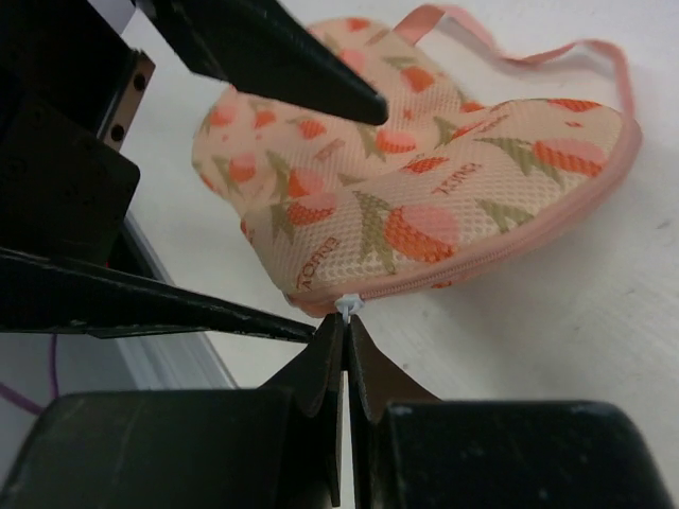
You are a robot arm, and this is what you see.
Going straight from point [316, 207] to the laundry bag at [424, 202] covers 5 cm.
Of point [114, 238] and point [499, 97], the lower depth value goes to point [114, 238].
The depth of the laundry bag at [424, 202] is 14 cm.
